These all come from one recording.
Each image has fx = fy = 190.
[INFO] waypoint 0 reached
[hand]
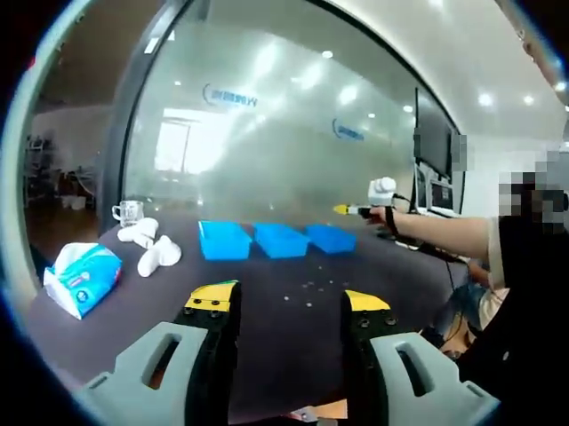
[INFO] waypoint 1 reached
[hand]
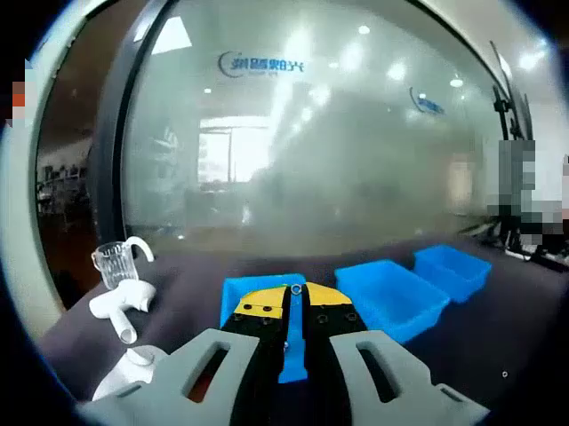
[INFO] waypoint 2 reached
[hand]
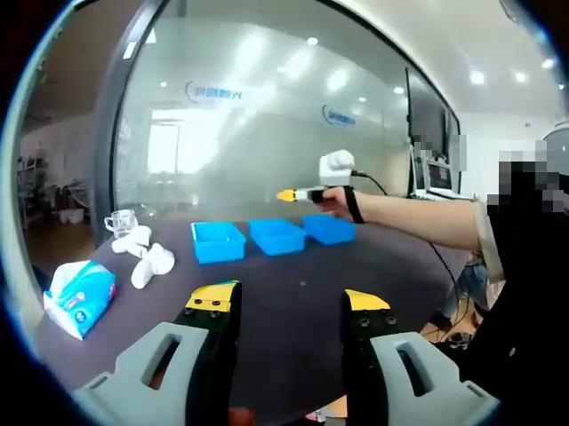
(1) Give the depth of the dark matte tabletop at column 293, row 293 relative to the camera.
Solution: 11.9 inches
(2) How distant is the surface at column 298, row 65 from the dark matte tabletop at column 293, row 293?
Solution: 37.7 inches
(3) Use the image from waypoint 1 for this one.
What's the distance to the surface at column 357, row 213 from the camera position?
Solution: 20.2 inches
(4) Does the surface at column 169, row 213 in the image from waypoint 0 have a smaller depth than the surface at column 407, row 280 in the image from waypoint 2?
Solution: no
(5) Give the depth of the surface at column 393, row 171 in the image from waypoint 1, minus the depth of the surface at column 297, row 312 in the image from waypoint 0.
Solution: 9.9 inches
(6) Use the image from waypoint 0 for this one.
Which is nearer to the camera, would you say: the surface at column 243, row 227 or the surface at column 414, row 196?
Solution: the surface at column 243, row 227
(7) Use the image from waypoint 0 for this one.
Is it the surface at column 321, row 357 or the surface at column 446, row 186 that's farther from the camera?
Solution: the surface at column 446, row 186
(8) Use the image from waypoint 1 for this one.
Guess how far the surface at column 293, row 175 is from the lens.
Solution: 18.3 inches
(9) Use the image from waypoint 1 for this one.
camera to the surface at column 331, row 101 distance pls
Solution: 17.9 inches
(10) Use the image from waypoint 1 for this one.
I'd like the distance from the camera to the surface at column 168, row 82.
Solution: 14.3 inches
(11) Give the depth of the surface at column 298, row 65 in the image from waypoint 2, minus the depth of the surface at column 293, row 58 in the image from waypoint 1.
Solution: 13.1 inches
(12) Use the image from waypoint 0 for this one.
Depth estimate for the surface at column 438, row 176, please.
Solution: 48.7 inches
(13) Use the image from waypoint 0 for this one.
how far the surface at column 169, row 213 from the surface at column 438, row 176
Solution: 74.1 inches
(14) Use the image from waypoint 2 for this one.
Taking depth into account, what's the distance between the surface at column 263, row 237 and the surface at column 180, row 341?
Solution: 15.9 inches
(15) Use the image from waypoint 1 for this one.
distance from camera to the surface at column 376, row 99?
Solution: 18.8 inches
